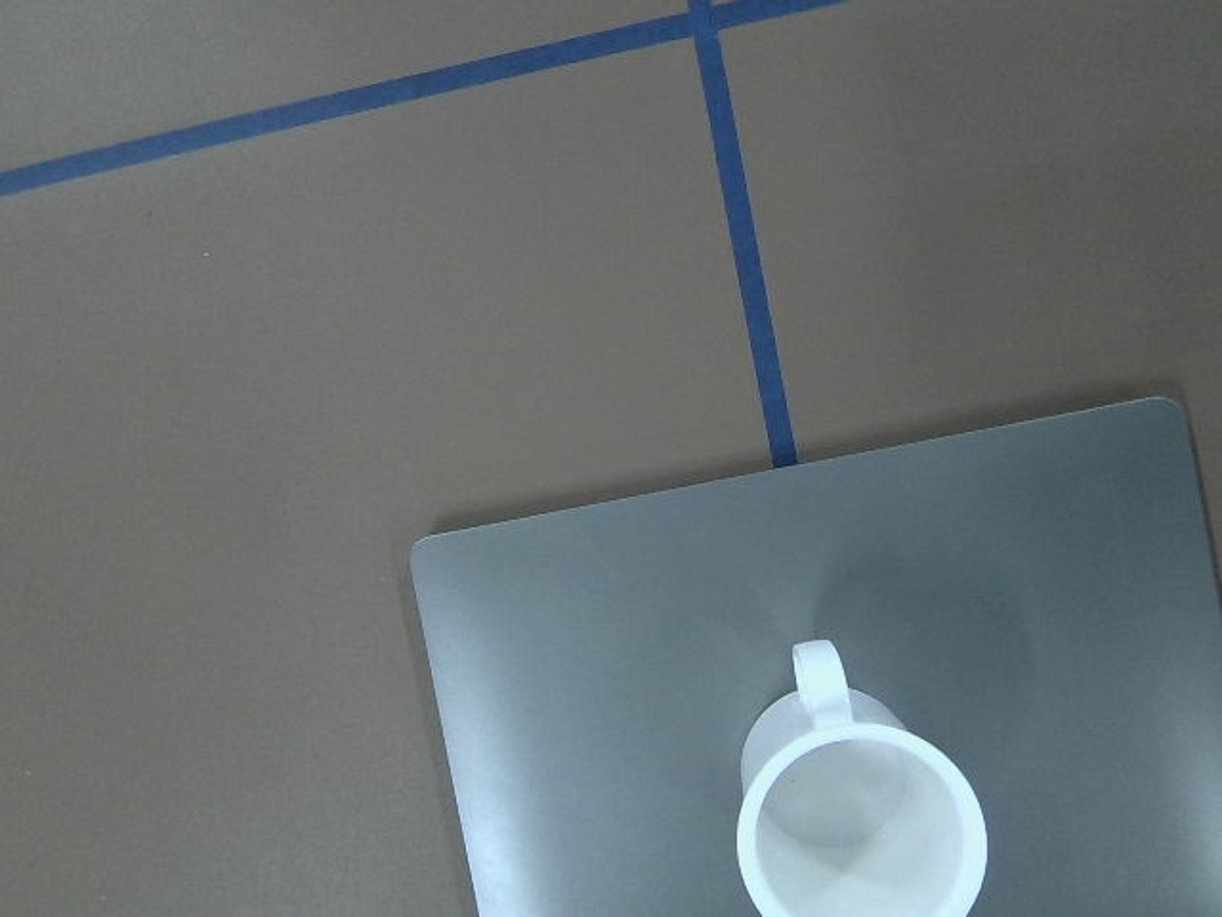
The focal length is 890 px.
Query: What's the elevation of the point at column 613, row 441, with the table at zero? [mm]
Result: 0
